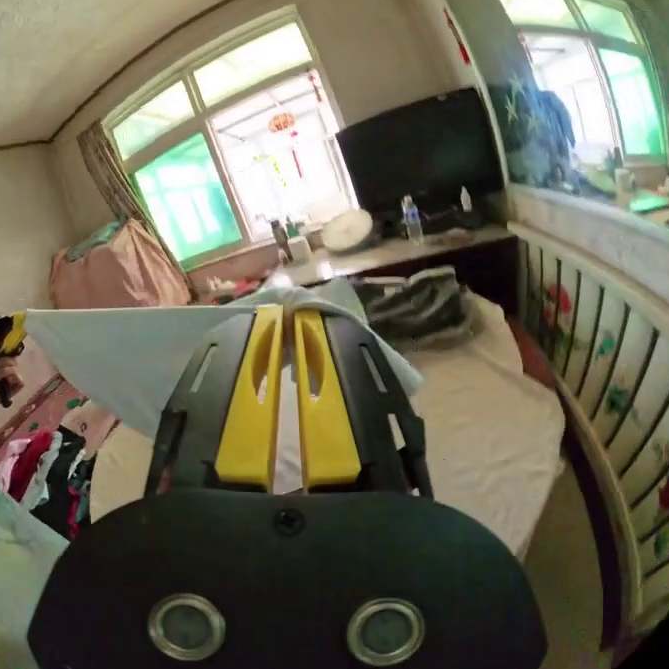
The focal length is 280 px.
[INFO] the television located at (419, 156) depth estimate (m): 1.39
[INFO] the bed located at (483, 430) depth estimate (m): 0.53
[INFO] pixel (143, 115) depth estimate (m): 1.57
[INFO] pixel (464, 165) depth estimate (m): 1.32
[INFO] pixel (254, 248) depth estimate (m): 2.01
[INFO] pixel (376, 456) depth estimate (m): 0.07
